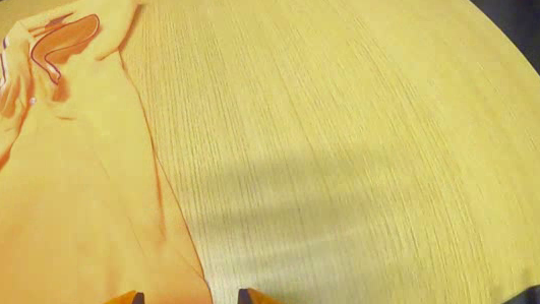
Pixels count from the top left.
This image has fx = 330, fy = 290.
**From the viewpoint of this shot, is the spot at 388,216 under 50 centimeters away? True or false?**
True

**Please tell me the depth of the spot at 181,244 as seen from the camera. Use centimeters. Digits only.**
20.7

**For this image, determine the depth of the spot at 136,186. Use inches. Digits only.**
8.9

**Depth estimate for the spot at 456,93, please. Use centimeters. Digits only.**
28.0

